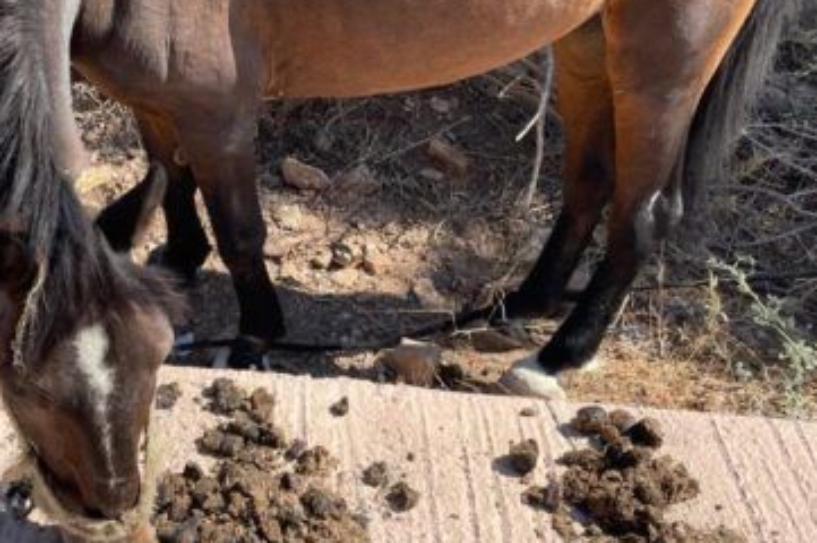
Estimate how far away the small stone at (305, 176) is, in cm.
409.0
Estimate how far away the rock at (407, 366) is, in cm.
321.7
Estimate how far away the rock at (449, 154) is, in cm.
421.5
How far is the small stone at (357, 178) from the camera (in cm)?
410.5
